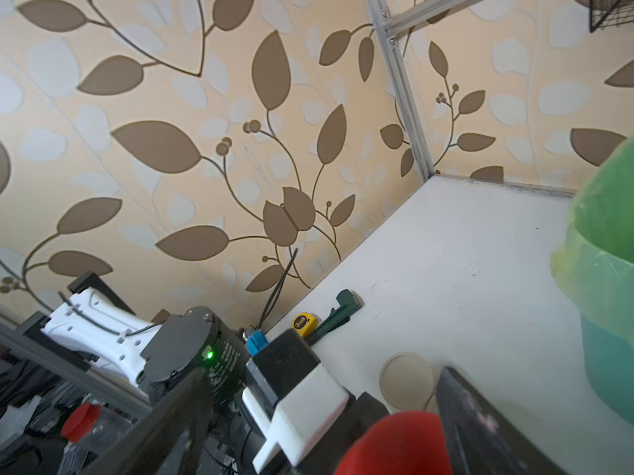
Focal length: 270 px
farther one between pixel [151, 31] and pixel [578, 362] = Pixel [151, 31].
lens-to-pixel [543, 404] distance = 14 inches.
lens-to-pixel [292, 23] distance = 24 inches.
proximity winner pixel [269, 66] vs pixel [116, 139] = Pixel [116, 139].
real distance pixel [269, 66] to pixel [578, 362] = 29 inches.
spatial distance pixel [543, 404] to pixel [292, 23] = 31 inches.
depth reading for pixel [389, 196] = 34 inches.
